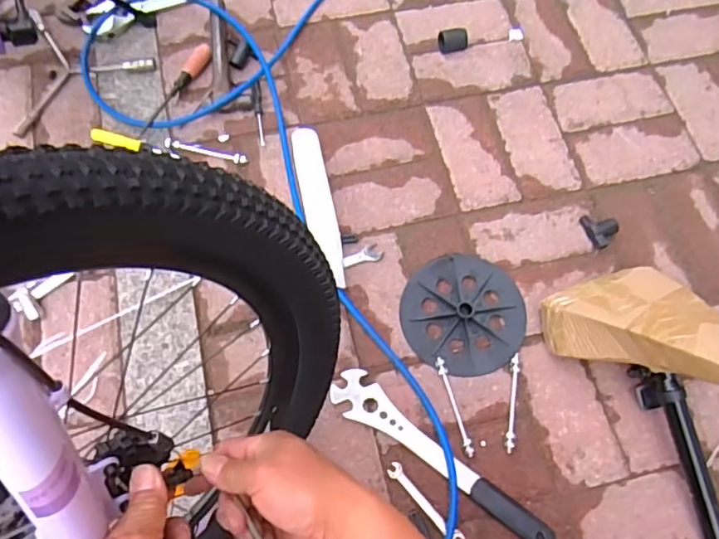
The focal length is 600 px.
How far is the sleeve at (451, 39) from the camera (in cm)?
99.3
